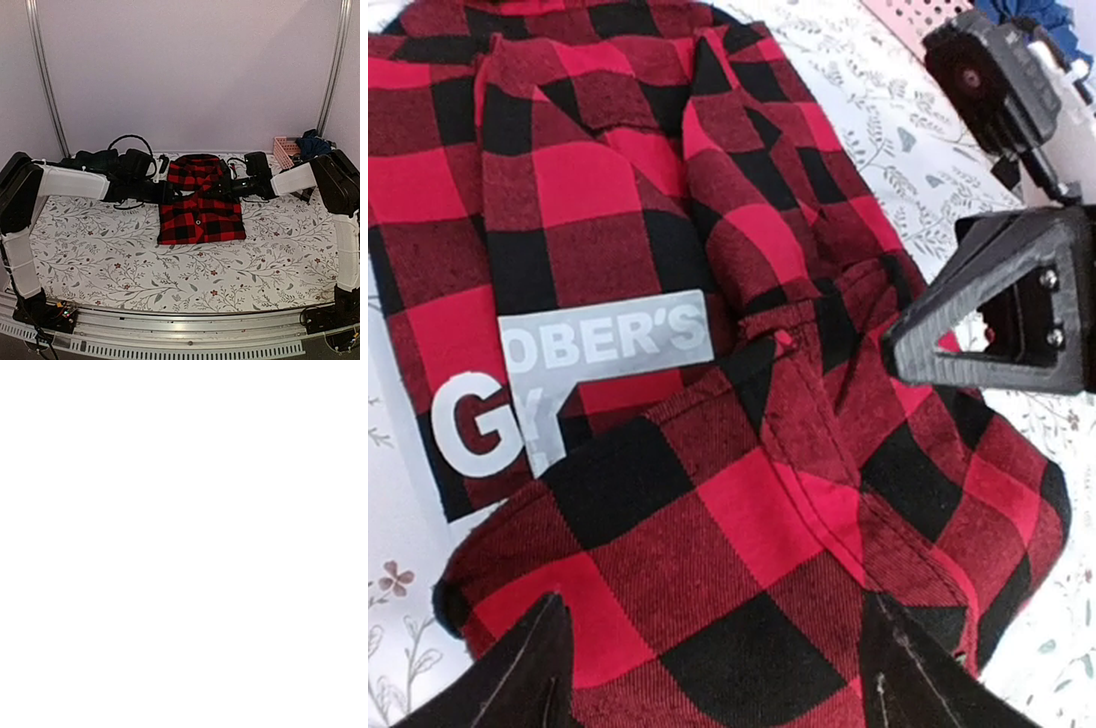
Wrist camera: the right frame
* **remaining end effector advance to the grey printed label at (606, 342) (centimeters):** 10.6
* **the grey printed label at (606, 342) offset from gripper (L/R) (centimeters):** 4.0 left
